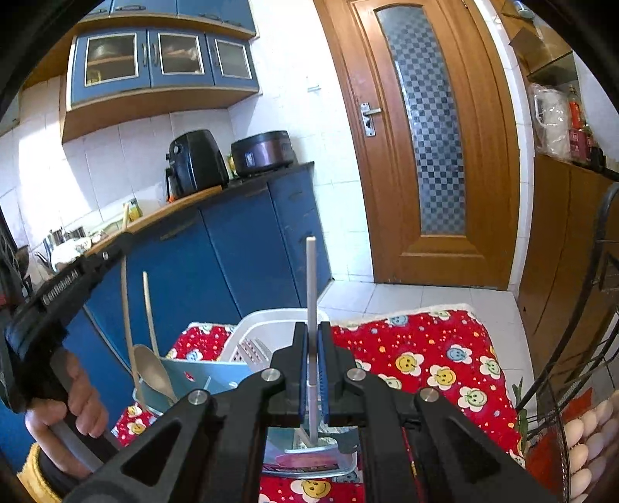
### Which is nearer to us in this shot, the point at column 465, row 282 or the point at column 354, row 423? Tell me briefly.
The point at column 354, row 423, it seems.

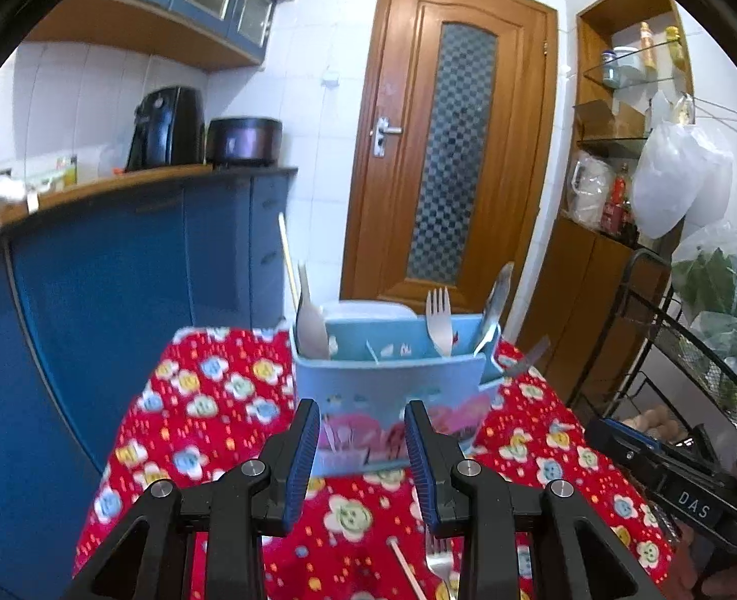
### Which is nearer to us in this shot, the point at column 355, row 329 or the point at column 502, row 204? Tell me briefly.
The point at column 355, row 329, it seems.

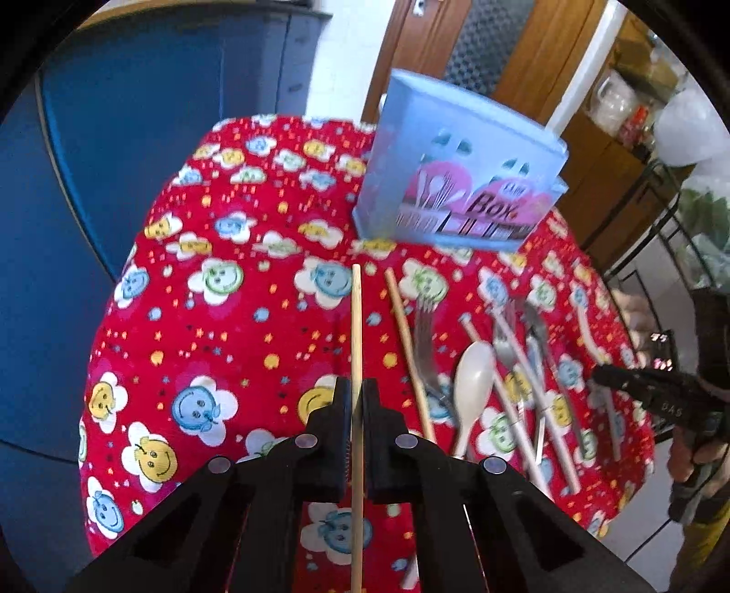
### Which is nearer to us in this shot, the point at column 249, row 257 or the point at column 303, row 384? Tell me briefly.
The point at column 303, row 384, it seems.

